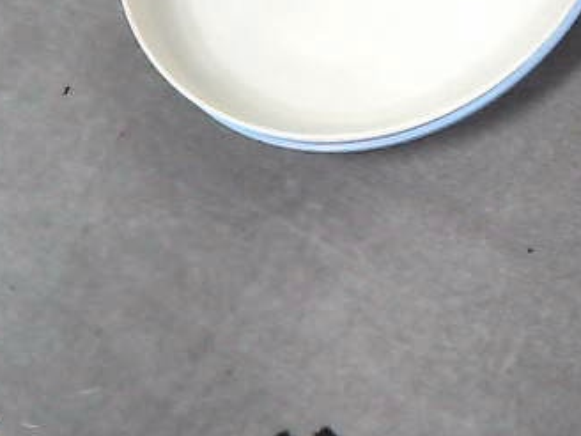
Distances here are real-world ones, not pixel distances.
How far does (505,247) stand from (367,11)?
0.12 m

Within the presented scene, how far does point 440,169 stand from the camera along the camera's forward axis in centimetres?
31.7

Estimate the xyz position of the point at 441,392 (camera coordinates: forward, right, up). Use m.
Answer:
(0.289, 0.056, -0.064)

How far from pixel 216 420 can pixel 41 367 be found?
8.9 centimetres

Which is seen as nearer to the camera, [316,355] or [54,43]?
[316,355]

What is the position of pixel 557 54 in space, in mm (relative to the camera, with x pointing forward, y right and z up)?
(315, 104, 64)

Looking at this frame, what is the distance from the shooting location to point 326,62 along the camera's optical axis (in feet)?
1.13

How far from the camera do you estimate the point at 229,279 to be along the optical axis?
13.14 inches

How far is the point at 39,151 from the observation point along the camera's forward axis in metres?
0.39

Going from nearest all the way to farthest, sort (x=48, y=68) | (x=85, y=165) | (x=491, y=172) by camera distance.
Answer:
(x=491, y=172), (x=85, y=165), (x=48, y=68)

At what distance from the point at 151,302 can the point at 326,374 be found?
8.6 centimetres

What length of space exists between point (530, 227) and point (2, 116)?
261 millimetres

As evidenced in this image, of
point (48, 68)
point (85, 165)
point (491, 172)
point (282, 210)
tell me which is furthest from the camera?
point (48, 68)

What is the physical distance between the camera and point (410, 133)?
30.7 cm

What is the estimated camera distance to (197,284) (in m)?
0.34

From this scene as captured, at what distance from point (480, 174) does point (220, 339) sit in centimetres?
12.4

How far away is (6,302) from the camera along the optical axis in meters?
0.37

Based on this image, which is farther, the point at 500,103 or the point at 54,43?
the point at 54,43

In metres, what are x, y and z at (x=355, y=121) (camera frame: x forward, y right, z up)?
(0.324, 0.026, 0.039)

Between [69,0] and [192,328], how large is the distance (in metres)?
0.19

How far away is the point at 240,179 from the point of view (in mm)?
348

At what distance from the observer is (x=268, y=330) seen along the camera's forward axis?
32.0 centimetres

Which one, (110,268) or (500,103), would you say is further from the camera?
(110,268)
